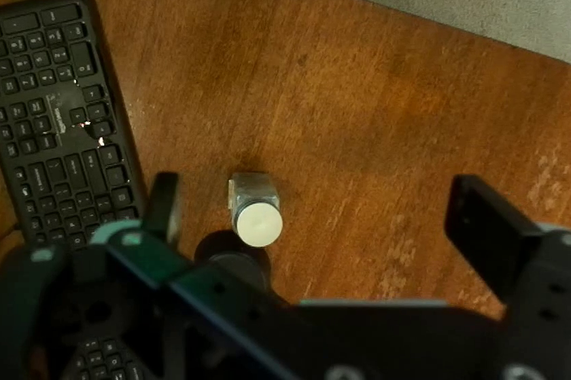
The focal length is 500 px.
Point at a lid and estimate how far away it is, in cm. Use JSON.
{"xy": [258, 224], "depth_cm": 45.0}
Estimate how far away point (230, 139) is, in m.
0.542
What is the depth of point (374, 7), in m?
0.518
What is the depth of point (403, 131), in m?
0.546
